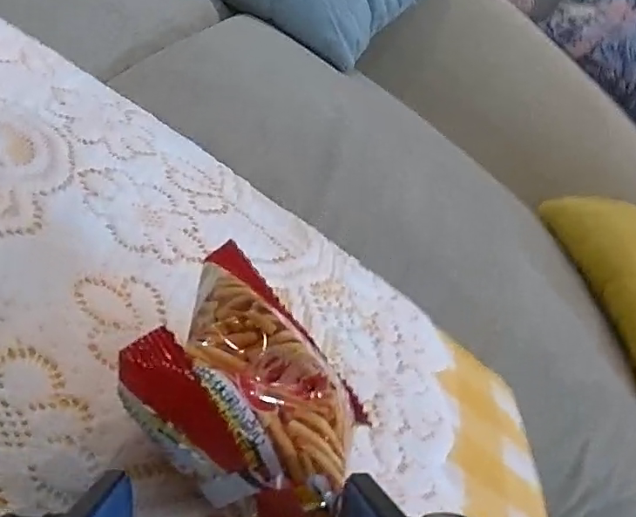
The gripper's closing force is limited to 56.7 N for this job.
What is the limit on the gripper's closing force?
The closing force is limited to 56.7 N.

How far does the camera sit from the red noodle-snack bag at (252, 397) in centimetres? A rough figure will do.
16 centimeters

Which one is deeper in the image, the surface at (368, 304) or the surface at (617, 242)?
The surface at (617, 242)

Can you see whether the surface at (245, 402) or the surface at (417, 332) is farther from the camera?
The surface at (417, 332)

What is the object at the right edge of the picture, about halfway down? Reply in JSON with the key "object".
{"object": "yellow cushion"}

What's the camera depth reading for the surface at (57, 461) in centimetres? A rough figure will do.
15 centimeters

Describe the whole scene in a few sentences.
A red and clear snack packet filled with thin, golden-brown sticks lies on a table covered with a white lace-patterned cloth, with a yellow and white checked cloth showing at one corner. Behind the table is a grey sofa with blue and yellow cushions and some patterned fabric. The dark tips of a gripper show at the bottom edge.

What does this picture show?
It shows a snack packet on a cloth-covered table next to a sofa, seen from just above a gripper.

